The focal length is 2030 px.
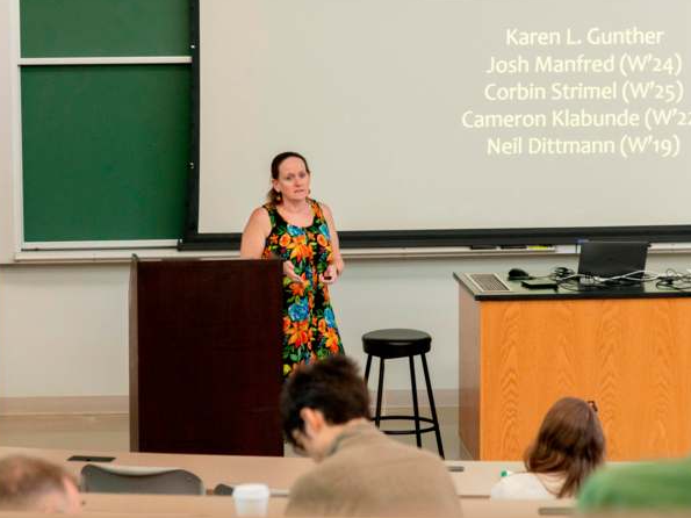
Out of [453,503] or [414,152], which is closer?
[453,503]

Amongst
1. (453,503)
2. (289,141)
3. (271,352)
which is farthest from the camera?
(289,141)

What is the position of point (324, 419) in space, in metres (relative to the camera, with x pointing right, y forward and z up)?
(-0.04, 4.12, -0.33)

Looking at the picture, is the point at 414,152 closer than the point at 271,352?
No

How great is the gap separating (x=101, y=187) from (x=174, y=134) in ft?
1.64

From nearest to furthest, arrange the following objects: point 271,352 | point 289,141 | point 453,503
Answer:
point 453,503 → point 271,352 → point 289,141

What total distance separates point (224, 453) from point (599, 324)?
6.36 feet

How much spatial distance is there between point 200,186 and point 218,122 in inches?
14.2

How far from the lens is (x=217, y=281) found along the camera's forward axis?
7745 millimetres

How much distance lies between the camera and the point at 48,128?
435 inches

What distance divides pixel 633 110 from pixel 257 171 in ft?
6.89

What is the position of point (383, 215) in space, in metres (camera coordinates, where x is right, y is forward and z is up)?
(0.21, 11.16, 0.24)

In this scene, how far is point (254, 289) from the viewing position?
776 centimetres

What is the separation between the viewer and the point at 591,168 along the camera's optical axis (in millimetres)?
11230

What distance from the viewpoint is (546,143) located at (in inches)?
441

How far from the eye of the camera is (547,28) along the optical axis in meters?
11.1

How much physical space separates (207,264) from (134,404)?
0.67m

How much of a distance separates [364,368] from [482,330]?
2.75m

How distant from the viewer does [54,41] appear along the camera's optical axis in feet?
36.0

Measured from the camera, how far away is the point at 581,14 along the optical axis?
11164 millimetres

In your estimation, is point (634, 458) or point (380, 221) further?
point (380, 221)

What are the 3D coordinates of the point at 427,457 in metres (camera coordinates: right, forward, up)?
(0.15, 3.78, -0.37)

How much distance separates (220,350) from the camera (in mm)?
7770
